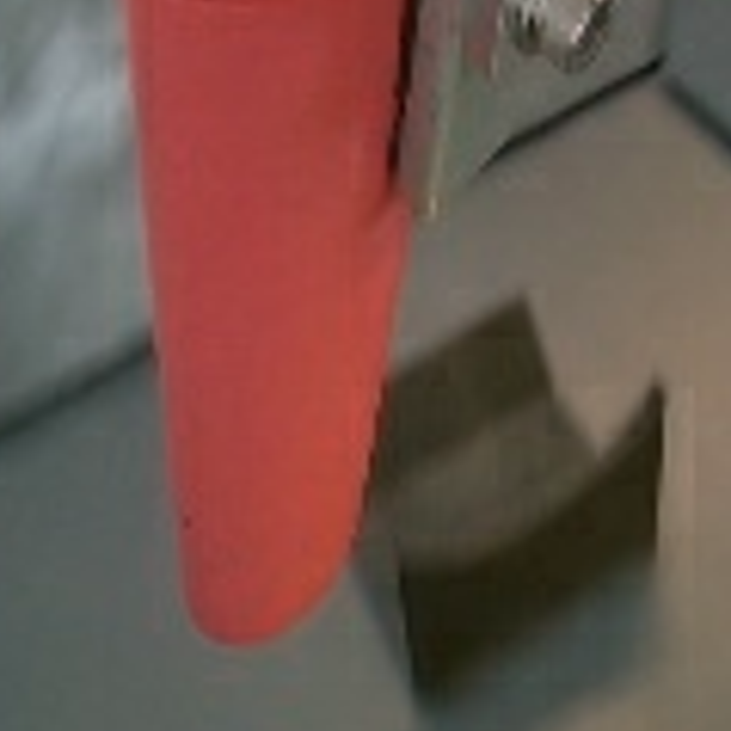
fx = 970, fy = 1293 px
depth at the point at column 549, row 113: 61.8 cm
distance from camera to the point at column 648, row 125: 60.6 cm
measured depth of the point at column 365, row 531: 46.2 cm
depth reading for the point at column 162, row 623: 45.8 cm
spatial distance the point at column 248, row 125 to the point at column 697, row 230: 47.3 cm
the point at column 248, row 125 camera depth: 12.4 cm
